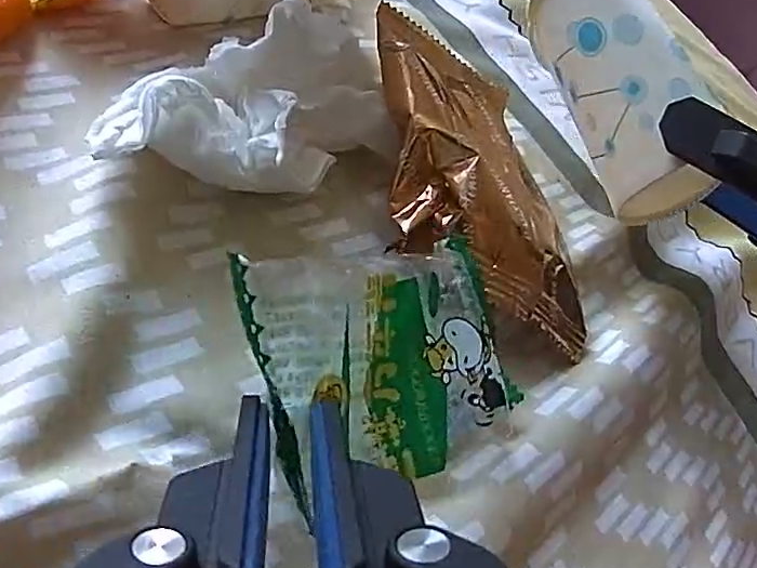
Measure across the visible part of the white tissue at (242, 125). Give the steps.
True size ~ 4.1 cm
Edge pixels: (209, 51), (272, 192)
Size in the image = sqrt((272 - 209)**2 + (192 - 51)**2) = 154 px
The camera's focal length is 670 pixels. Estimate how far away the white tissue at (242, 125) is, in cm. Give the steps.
Depth = focal length * true size / size in the image = 670 * 4.1 / 154 = 17.8 cm
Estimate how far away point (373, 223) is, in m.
0.194
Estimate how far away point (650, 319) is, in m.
0.209
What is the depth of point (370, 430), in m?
0.134
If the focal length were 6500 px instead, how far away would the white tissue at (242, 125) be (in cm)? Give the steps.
Depth = focal length * true size / size in the image = 6500 * 4.1 / 154 = 173.1 cm
